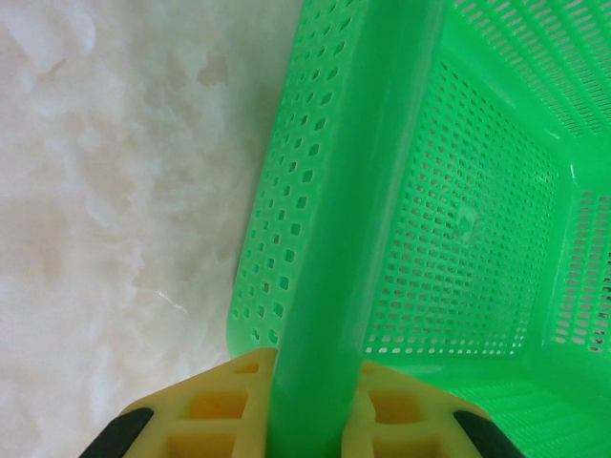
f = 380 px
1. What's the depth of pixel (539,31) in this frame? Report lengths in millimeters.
178 mm
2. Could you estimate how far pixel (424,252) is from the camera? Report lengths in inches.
8.3 in
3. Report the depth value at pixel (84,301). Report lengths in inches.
5.1 in
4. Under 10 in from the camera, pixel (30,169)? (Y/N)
Y
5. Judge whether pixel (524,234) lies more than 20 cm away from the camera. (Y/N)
Y
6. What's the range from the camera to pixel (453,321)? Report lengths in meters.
0.232 m
